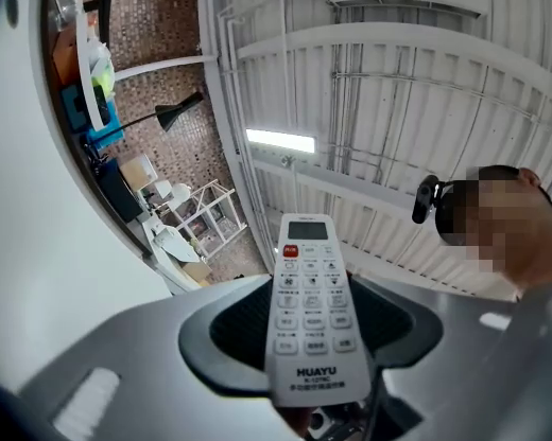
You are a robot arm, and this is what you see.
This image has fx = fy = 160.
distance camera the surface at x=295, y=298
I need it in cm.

8.6 cm

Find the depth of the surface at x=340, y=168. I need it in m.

2.262 m

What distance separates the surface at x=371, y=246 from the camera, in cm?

283.3 cm

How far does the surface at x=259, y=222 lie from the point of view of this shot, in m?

4.520 m

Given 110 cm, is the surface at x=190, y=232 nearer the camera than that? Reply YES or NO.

NO

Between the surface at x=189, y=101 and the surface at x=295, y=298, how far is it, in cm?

79.9 cm

